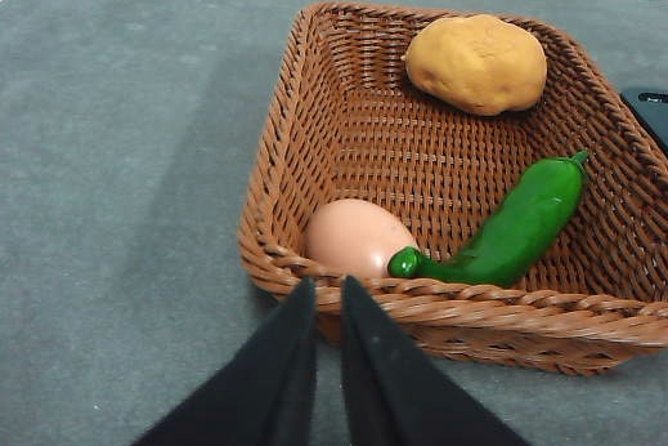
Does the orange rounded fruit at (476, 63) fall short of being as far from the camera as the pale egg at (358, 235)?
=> No
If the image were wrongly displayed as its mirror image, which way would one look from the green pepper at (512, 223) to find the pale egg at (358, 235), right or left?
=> Right
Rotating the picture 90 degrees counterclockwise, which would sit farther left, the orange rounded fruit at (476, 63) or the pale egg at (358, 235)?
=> The orange rounded fruit
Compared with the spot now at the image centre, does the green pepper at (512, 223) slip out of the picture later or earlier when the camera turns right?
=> Later
